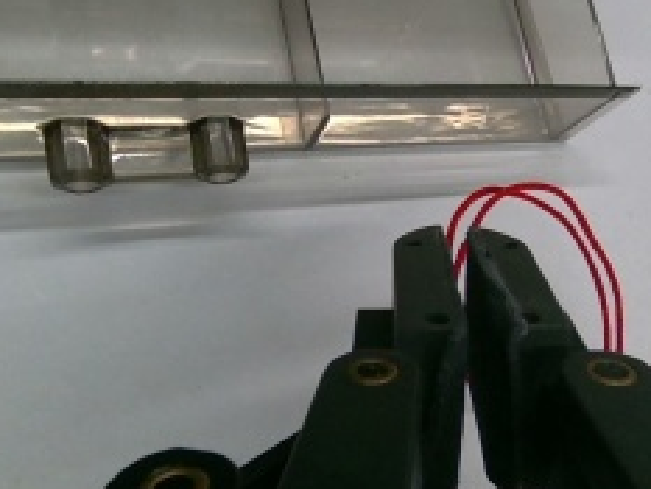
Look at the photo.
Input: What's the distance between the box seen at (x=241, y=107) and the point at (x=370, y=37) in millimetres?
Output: Straight line: 59 millimeters.
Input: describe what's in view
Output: A pair of black gripper jaws with brass-coloured rings and looping red wires sits in front of a transparent, smoky plastic container on a pale surface.
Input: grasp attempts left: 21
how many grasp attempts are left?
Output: There are 21 grasp attempts left.
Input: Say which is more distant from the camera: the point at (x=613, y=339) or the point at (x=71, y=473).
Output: It's the point at (x=613, y=339).
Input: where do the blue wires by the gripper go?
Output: The wires are red, not blue, and they loop up from between the jaws and down behind the right one.
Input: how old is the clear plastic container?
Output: Can't tell its age from the photo.
